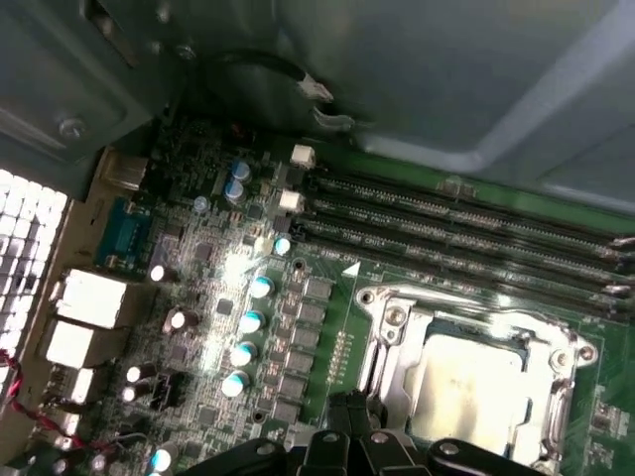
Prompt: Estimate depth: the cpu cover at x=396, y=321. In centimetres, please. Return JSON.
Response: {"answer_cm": 16}

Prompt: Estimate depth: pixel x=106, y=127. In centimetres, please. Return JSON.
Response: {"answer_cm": 12}

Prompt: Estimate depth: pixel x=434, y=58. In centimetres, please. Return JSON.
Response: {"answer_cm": 11}

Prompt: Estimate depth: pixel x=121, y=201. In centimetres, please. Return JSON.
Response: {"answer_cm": 17}

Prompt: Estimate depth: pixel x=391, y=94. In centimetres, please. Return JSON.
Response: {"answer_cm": 14}

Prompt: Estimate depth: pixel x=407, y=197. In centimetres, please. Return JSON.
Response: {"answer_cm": 17}

